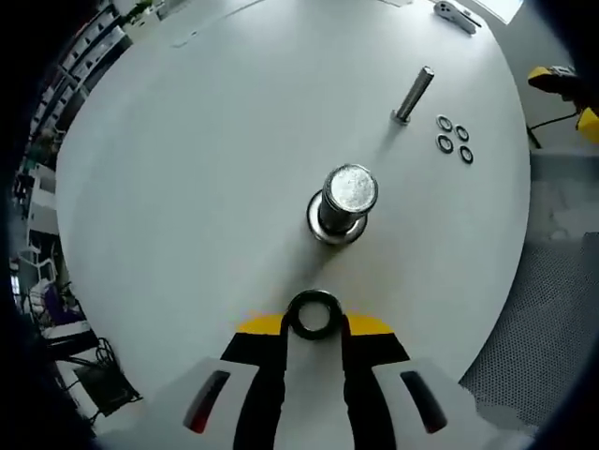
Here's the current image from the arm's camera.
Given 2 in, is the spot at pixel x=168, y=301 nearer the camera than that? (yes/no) no
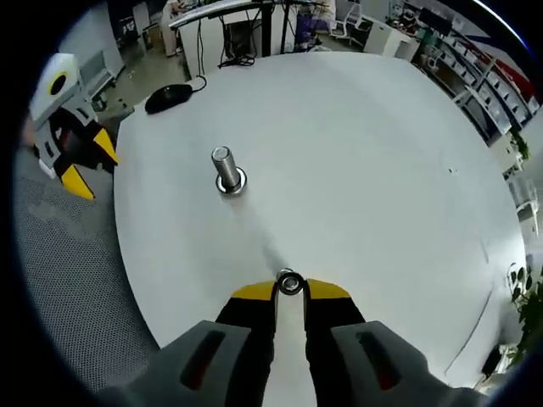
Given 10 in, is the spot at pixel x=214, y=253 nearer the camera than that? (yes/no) yes
